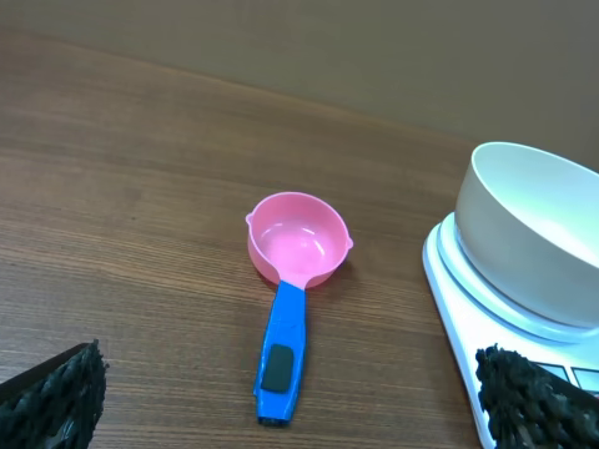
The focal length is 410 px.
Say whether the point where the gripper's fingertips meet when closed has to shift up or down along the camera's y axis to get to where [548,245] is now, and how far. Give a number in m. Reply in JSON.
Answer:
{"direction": "up", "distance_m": 0.022}

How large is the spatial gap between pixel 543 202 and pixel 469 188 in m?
0.12

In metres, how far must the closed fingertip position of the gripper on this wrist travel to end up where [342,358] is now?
0.17

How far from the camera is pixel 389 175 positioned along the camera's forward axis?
465 millimetres

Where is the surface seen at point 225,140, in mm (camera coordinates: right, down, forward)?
(-78, -89, 430)

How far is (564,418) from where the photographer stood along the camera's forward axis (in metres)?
0.07

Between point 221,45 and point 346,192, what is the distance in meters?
0.28

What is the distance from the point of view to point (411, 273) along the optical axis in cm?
33.9

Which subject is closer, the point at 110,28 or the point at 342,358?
the point at 342,358

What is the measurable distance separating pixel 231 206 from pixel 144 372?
0.532ft

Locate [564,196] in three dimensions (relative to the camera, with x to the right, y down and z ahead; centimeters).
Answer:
(23.4, -2.5, 35.3)

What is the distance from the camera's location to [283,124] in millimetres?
495

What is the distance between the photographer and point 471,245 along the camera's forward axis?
0.946 ft

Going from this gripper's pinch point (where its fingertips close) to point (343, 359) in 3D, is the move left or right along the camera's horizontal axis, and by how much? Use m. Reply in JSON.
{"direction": "right", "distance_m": 0.029}

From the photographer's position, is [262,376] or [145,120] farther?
[145,120]

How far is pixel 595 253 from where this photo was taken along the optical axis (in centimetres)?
33.8

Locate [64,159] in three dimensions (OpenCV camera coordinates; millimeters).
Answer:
(-197, -55, 339)

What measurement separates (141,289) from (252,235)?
0.260 ft

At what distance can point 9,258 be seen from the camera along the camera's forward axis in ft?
0.83

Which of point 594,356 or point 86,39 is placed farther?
point 86,39

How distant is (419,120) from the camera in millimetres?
601

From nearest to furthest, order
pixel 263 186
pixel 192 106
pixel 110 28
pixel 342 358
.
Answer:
pixel 342 358 < pixel 263 186 < pixel 192 106 < pixel 110 28

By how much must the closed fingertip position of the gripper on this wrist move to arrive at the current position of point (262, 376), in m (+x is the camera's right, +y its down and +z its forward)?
(-0.020, 0.049, 0.126)

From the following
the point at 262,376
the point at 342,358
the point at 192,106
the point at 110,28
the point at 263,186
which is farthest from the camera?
the point at 110,28

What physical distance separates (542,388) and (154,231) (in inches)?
10.80

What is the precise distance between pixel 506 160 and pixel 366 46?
279mm

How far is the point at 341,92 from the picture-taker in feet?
1.89
